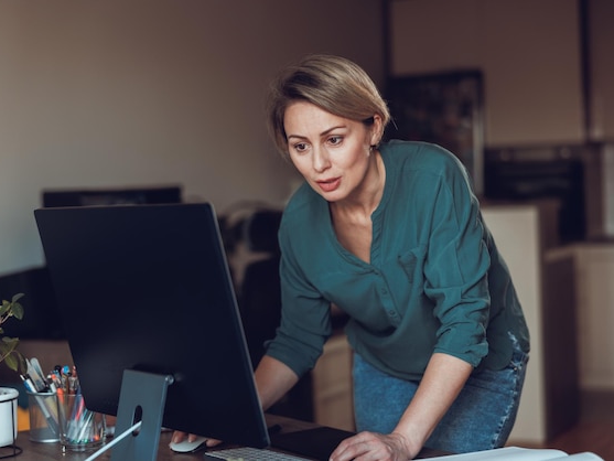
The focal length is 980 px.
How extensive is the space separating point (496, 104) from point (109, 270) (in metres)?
5.16

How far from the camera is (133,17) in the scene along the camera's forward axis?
4112 millimetres

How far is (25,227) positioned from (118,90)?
2.57 feet

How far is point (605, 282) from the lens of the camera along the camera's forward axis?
574cm

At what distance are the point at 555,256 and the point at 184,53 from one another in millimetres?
1966

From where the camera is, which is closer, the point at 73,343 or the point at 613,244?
the point at 73,343

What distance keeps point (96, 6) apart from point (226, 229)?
3.44 ft

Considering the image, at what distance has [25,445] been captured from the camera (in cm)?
162

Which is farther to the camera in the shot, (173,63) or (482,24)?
(482,24)

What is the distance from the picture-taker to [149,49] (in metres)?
4.20

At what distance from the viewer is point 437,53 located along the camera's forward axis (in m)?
6.37

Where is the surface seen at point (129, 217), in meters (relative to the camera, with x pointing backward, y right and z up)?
(-1.26, -0.23, 0.02)

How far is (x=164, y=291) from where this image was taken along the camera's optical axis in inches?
49.7

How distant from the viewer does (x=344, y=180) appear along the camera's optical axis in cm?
160

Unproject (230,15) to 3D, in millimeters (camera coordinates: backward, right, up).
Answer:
(-4824, -375, 1057)

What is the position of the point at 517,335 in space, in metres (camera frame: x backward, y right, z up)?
(-1.94, 0.41, -0.21)

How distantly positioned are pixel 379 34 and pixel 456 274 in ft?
16.7

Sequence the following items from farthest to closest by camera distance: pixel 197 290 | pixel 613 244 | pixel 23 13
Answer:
pixel 613 244
pixel 23 13
pixel 197 290

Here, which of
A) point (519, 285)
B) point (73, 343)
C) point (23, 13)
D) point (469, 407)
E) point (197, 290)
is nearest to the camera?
point (197, 290)

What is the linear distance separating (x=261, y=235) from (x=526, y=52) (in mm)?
2768

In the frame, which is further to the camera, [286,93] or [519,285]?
[519,285]

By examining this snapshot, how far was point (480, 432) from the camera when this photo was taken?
1.89 m

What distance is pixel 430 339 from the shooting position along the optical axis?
6.05 ft
